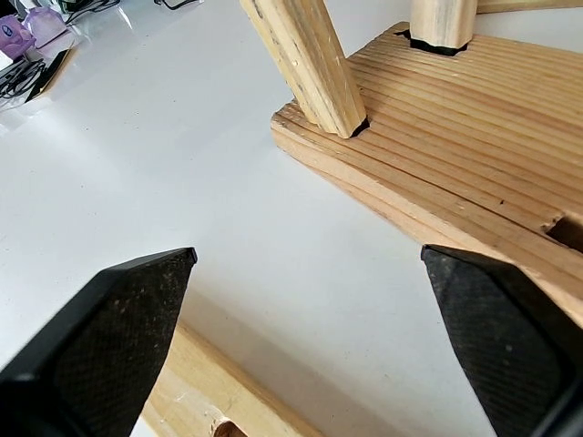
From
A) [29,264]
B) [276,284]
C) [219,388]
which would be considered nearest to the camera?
[219,388]

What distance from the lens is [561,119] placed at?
13.4 cm

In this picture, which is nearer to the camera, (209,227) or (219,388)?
(219,388)

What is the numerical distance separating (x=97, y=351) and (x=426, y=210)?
12.4cm

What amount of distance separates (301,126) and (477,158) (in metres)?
0.102

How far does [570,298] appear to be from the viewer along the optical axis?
94mm

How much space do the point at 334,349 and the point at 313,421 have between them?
0.096 feet

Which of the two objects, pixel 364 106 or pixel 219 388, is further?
pixel 364 106

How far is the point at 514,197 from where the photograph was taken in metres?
0.118

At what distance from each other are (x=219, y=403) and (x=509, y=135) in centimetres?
18.0

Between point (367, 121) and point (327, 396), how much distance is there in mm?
148

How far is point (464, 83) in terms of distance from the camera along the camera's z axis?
6.54 inches

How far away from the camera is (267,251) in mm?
165

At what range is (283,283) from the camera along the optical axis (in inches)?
5.97

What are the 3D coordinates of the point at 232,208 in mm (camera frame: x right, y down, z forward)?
(-46, -19, 191)

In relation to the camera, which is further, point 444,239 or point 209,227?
point 209,227

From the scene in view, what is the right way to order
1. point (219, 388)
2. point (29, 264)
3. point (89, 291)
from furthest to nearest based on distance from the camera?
point (29, 264)
point (219, 388)
point (89, 291)

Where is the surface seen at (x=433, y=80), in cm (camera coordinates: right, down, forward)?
(8.5, -9.8, 17.4)

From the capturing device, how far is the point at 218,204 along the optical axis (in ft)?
0.647

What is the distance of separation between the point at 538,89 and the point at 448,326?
152mm

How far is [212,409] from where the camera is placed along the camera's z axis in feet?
0.348

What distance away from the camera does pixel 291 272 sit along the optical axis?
0.154m

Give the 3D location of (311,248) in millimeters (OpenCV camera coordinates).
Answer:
(8, 7, 158)
